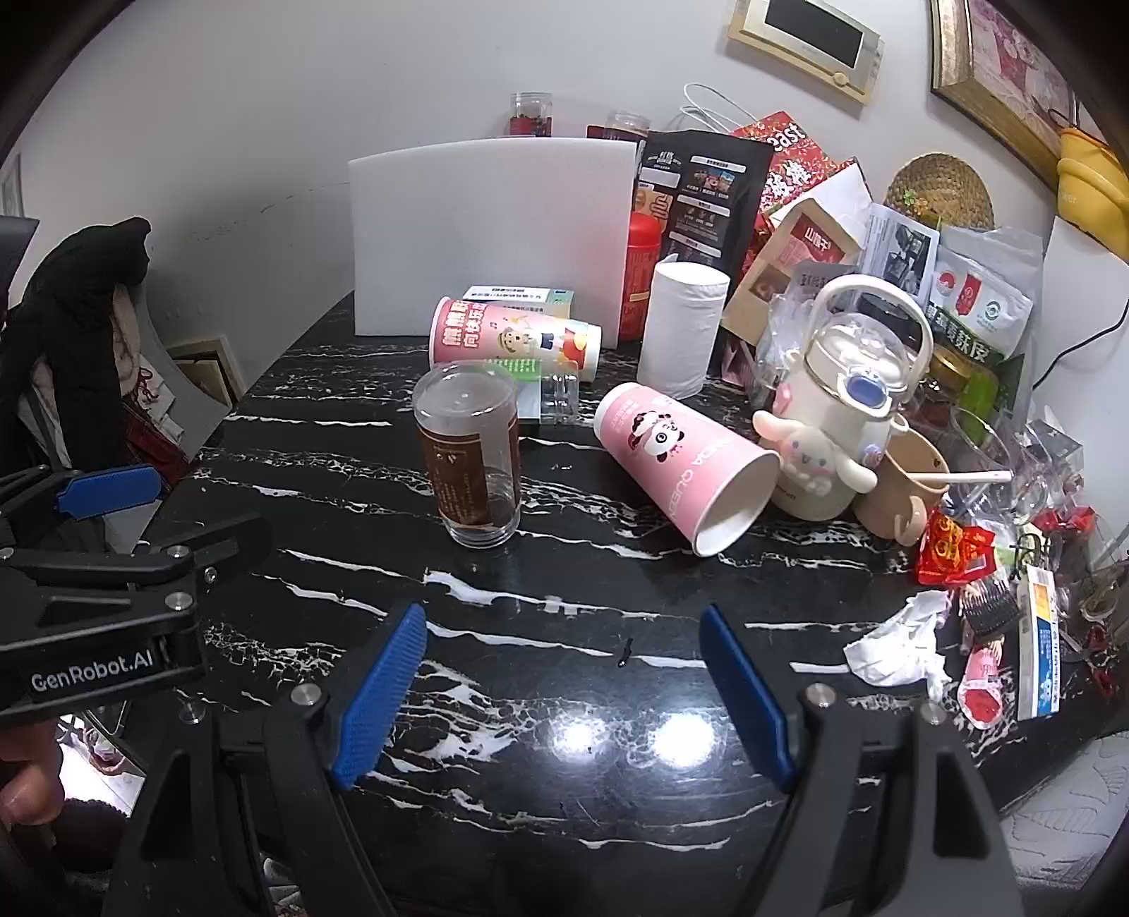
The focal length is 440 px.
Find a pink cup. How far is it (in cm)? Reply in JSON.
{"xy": [711, 479], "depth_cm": 25.7}
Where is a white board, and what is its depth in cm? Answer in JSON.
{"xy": [511, 211], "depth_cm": 40.1}
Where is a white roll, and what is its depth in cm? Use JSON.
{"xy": [688, 294], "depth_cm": 35.1}
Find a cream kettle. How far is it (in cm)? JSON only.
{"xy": [832, 422], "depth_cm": 25.4}
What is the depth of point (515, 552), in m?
0.306
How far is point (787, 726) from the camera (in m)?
0.066
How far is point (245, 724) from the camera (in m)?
0.063
